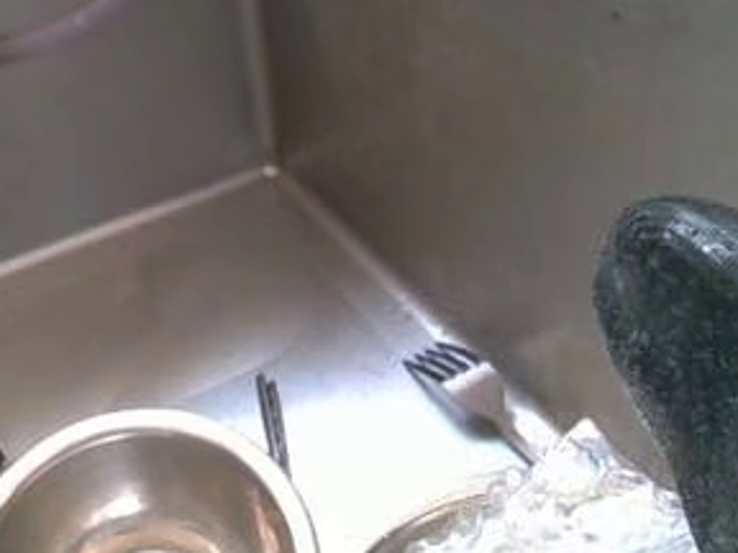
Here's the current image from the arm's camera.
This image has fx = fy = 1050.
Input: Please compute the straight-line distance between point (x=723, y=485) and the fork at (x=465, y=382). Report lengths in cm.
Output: About 36.2 centimeters.
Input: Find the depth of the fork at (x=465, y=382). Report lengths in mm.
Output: Close to 448 millimeters.
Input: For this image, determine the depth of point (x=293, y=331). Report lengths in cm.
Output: 49.1 centimeters.
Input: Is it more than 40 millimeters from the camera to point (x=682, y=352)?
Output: yes
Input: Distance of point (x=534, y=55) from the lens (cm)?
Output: Roughly 34.4 centimeters.
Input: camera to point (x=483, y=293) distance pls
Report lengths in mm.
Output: It's roughly 438 millimeters from the lens.
